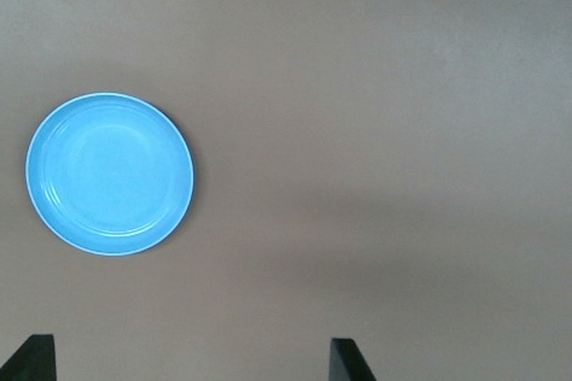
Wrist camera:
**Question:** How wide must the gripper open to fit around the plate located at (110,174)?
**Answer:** Roughly 20.0cm.

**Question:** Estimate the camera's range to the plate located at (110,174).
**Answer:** Roughly 56.5cm.

